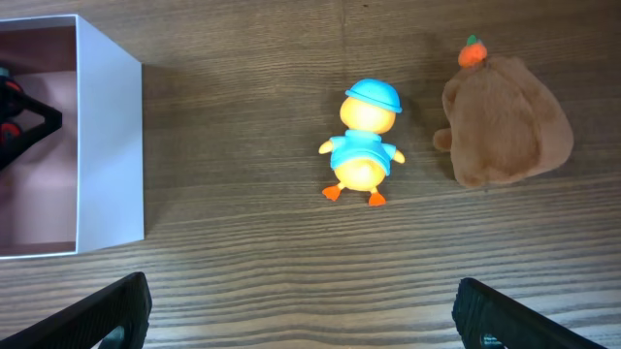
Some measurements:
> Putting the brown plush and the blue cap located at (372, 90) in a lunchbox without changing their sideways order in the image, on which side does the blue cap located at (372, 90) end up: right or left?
left
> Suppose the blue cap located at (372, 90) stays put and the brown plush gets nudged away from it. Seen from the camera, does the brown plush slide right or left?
right
